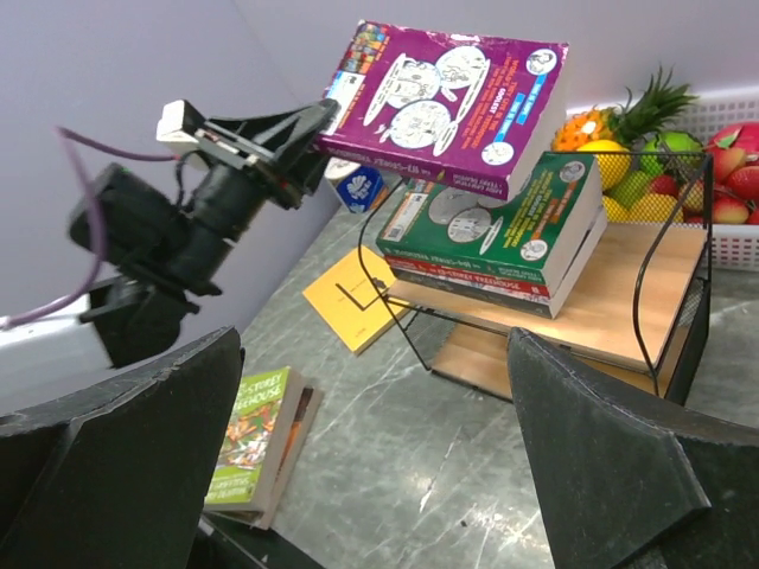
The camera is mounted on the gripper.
would 200 millimeters of forward travel leave the gripper short of the purple book seen at 452,109
(Y/N)
Answer: Y
How much do the fingers need to go left or right to get in line with the purple book seen at 452,109? Reply in plain English.
Answer: Something like 54 millimeters to the right.
